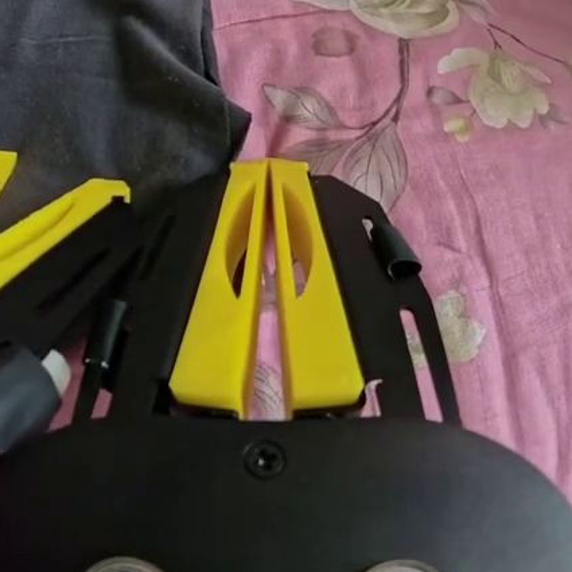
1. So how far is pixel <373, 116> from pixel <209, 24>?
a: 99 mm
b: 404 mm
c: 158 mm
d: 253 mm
a
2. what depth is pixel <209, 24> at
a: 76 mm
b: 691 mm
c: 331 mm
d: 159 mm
d
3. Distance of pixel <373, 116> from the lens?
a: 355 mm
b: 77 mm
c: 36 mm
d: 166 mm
d
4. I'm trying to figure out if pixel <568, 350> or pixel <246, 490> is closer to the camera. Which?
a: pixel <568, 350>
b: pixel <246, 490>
b
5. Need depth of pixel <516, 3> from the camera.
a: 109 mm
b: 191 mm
b
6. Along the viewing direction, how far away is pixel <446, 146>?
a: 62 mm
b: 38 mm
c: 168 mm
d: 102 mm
c
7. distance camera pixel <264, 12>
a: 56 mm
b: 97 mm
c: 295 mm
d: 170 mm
d
